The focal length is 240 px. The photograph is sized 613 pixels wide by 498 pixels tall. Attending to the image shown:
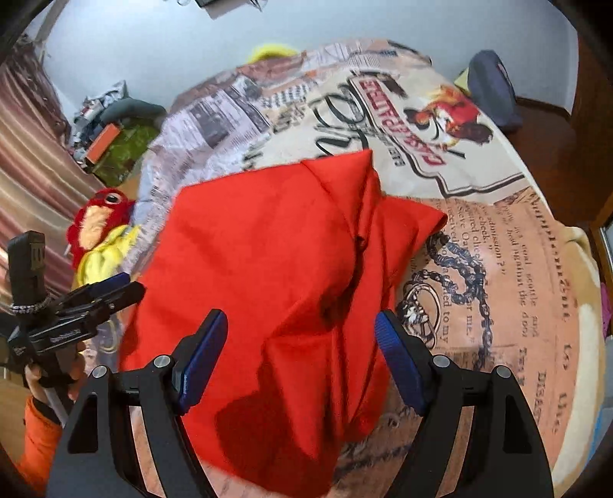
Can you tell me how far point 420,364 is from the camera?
68 mm

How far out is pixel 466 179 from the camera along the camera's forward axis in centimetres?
22.4

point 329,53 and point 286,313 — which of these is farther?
point 329,53

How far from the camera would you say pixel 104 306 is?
146mm

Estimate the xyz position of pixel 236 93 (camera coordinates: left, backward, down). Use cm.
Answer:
(15.8, -48.7, -40.8)

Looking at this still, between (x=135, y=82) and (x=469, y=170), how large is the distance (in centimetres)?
193.6

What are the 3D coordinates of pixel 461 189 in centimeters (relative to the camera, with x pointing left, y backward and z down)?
(-18.5, -21.5, -7.2)

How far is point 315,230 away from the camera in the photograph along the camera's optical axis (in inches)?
5.81

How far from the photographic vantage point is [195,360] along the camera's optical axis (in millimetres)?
74

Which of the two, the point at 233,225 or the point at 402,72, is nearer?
the point at 233,225

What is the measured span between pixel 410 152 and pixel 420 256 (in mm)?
139

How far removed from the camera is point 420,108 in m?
0.314

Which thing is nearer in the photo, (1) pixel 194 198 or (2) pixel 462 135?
(1) pixel 194 198

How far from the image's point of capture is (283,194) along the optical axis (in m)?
0.181

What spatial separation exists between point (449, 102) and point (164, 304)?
20.34 inches

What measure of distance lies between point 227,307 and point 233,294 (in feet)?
0.039

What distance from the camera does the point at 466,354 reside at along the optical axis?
0.143m
